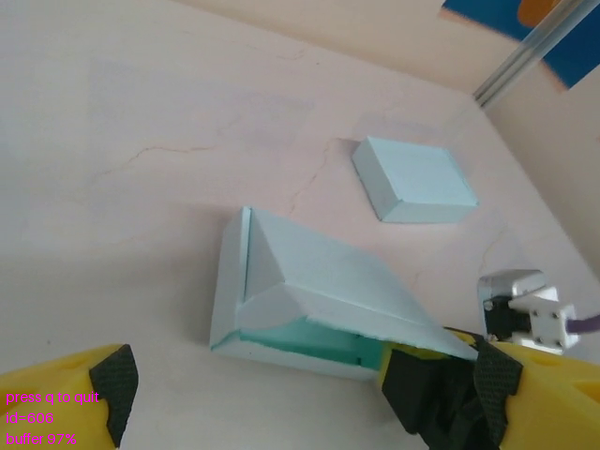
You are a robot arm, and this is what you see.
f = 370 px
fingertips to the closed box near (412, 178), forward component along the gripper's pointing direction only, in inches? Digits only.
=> 14.4
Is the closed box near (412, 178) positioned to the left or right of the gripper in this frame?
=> right
